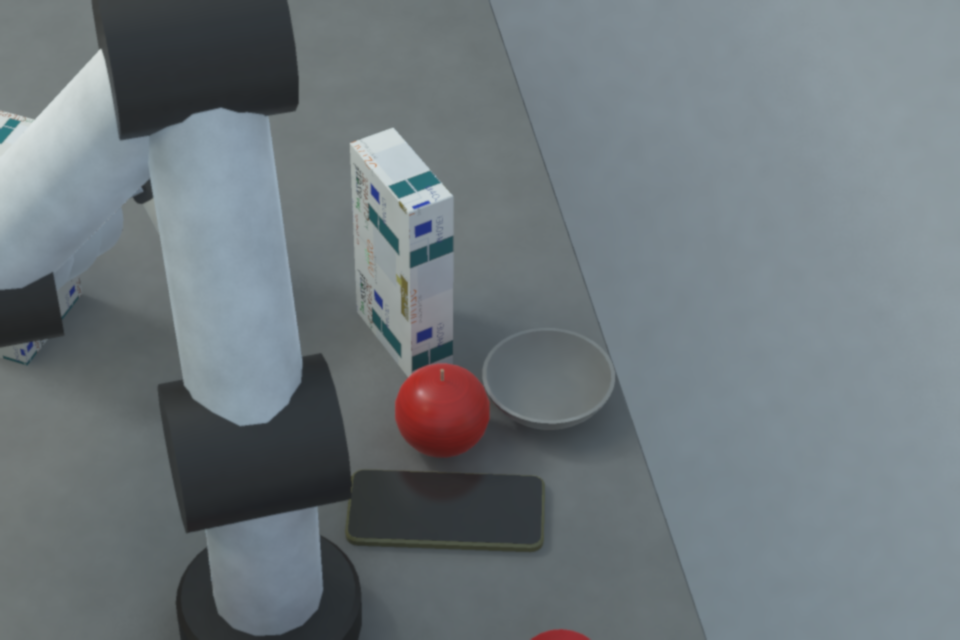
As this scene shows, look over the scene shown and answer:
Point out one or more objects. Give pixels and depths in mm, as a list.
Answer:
- box [402,251]: 1572 mm

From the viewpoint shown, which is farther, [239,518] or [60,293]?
[60,293]

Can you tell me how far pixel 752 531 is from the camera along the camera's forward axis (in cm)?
241.1

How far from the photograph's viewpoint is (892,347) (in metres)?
2.62

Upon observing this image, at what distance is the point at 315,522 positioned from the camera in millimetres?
1404

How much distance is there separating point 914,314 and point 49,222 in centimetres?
159.1

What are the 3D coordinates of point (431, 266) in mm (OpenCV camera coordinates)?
(-36, -40, 1582)

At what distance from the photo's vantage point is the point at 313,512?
54.80 inches

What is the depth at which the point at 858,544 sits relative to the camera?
2399 millimetres

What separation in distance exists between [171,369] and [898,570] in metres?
1.03

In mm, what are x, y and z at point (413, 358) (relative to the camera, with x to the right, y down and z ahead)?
(-51, 30, 1639)

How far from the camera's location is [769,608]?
7.652ft

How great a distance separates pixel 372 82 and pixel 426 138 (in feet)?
0.31

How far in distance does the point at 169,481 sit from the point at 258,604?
0.656ft

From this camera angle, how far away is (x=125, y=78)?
1.20 meters

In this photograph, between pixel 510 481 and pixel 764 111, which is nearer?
pixel 510 481

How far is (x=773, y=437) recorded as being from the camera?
8.249ft

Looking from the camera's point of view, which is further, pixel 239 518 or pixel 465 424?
pixel 465 424
